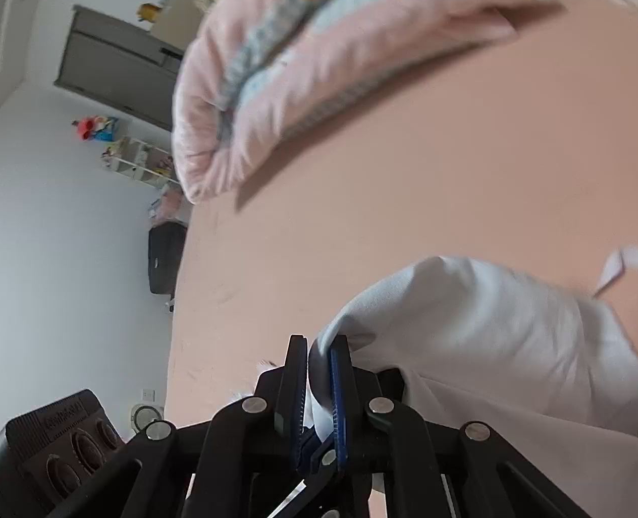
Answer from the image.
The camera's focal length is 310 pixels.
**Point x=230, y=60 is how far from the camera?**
Roughly 0.501 m from the viewpoint.

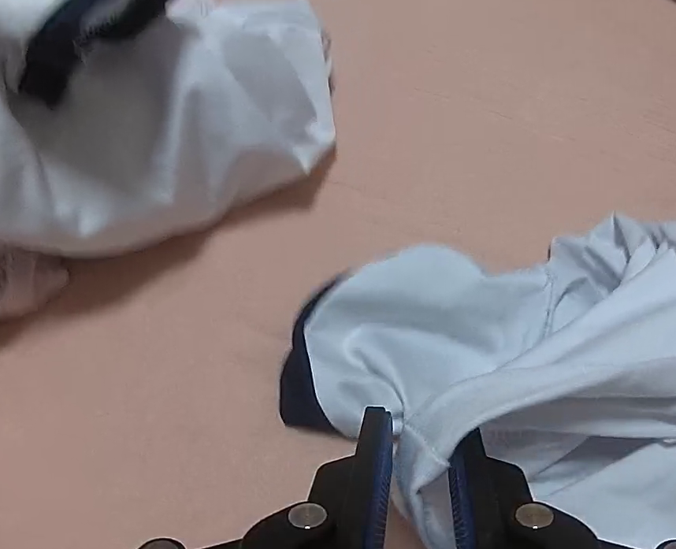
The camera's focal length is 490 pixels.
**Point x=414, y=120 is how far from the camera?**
Roughly 0.255 m from the viewpoint.

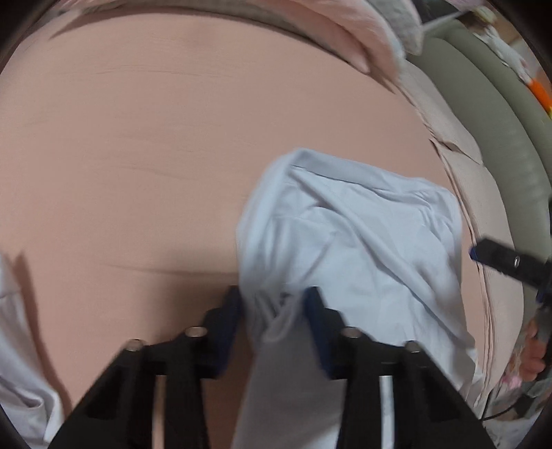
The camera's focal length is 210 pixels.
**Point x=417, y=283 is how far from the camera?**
Roughly 0.168 m from the viewpoint.

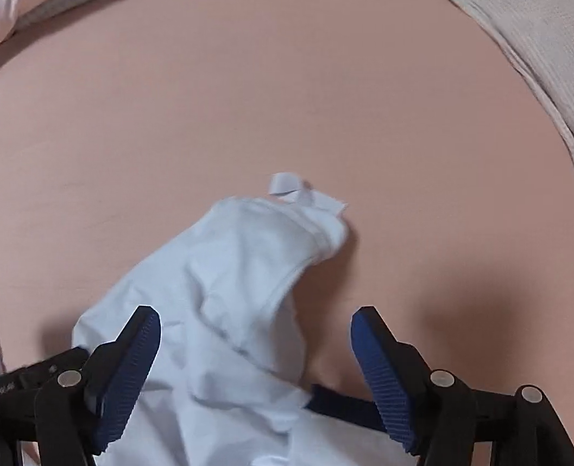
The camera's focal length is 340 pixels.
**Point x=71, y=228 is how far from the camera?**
Roughly 0.308 m from the viewpoint.

